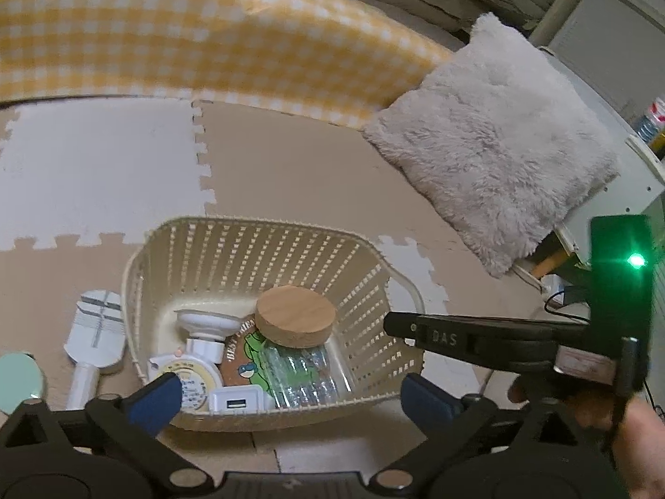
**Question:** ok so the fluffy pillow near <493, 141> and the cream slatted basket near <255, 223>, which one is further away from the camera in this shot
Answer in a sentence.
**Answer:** In terms of distance to the camera, between the fluffy pillow near <493, 141> and the cream slatted basket near <255, 223> the larger belongs to the fluffy pillow.

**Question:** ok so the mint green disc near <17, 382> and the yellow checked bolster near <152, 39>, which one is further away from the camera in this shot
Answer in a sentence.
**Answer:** In terms of distance to the camera, between the mint green disc near <17, 382> and the yellow checked bolster near <152, 39> the larger belongs to the yellow checked bolster.

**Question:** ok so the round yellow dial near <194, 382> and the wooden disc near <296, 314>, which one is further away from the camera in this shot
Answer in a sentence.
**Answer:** In terms of distance to the camera, between the round yellow dial near <194, 382> and the wooden disc near <296, 314> the larger belongs to the wooden disc.

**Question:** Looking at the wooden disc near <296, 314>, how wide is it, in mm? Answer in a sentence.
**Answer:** For the wooden disc near <296, 314>, the width is 67mm.

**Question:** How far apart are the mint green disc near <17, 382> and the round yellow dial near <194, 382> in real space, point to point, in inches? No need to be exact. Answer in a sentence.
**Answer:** A straight line from the mint green disc near <17, 382> to the round yellow dial near <194, 382> would be 6in long.

